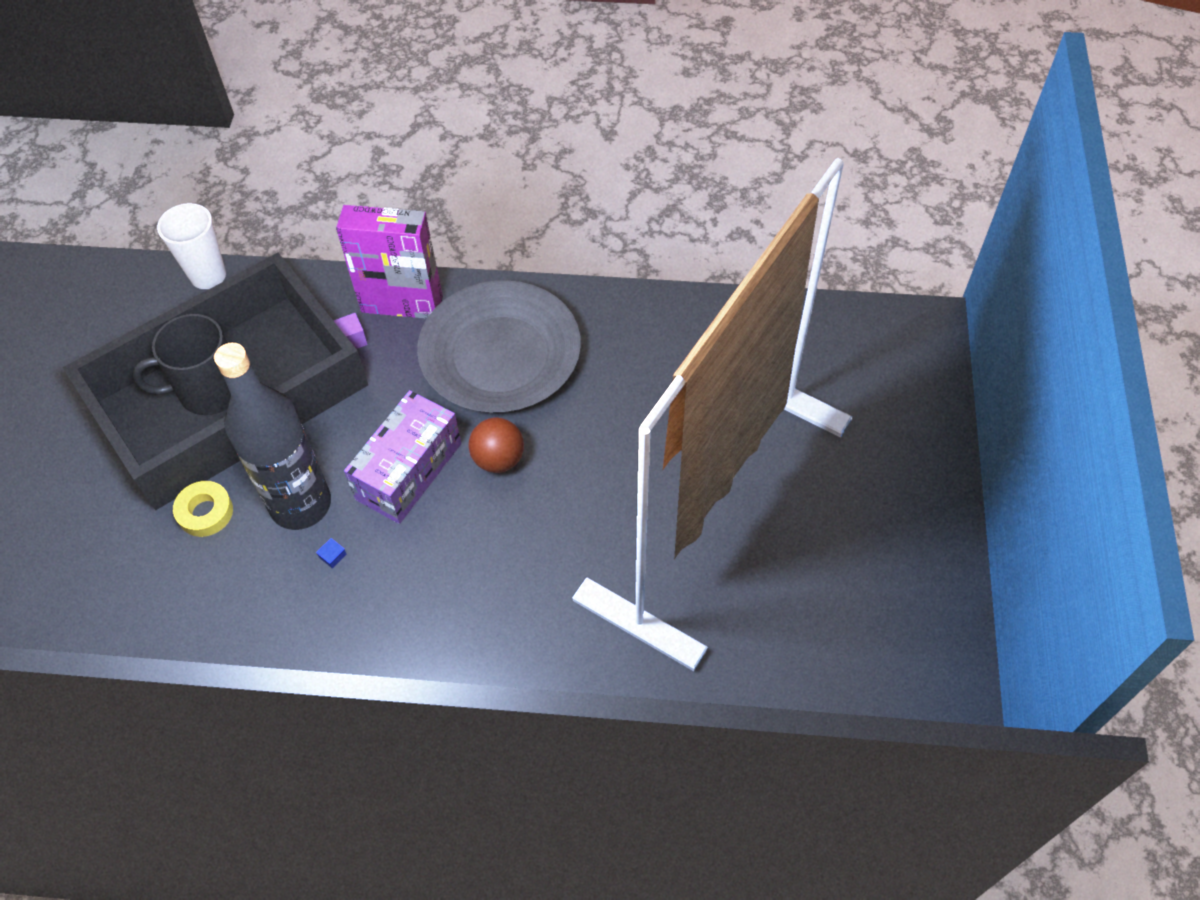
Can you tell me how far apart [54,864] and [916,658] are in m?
1.287

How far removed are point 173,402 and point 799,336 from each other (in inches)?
31.04

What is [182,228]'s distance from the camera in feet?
5.189

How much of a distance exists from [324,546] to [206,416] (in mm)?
259

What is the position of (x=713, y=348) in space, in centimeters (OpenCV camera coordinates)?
(9.9, -8.9, 104.1)

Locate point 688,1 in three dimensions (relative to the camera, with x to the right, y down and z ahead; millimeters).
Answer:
(237, -1202, 3198)

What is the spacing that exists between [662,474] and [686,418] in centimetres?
38.7

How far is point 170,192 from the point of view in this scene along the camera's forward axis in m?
2.866

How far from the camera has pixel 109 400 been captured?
59.88 inches

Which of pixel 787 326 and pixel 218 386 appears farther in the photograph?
pixel 218 386

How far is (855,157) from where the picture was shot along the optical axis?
9.479ft

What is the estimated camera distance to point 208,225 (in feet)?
5.048

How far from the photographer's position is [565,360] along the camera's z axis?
152.5 centimetres

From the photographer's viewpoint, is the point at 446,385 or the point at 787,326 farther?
the point at 446,385

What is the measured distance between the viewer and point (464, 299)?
5.171 ft

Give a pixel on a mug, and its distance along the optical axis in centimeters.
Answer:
(188, 350), 151.2 centimeters

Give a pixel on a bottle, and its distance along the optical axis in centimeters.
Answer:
(272, 445), 126.8 centimeters

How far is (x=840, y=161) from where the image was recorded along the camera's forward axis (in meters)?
1.148

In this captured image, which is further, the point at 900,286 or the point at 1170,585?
the point at 900,286
